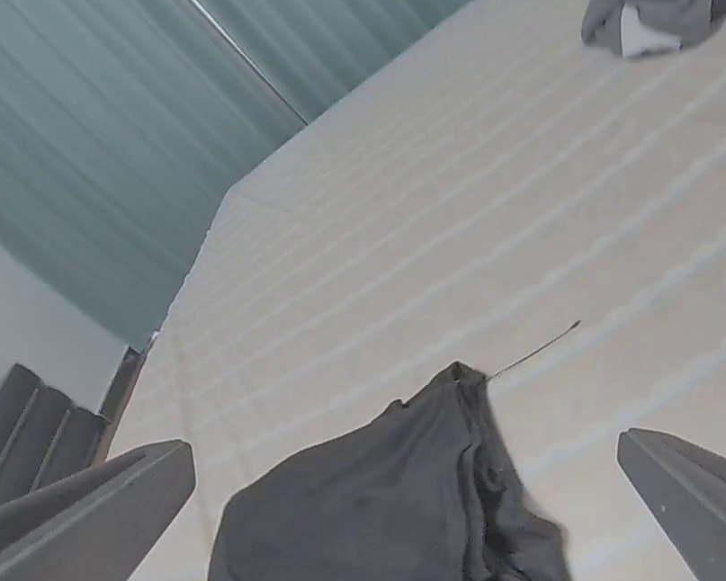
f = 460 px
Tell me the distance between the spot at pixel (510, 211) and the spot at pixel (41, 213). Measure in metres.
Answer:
Approximately 2.301 metres
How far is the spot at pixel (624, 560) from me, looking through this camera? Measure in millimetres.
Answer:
Approximately 238 millimetres
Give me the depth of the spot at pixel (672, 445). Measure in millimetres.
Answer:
Approximately 77 millimetres
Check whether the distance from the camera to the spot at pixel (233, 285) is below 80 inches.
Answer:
Yes
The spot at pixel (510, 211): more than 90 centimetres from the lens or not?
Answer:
No
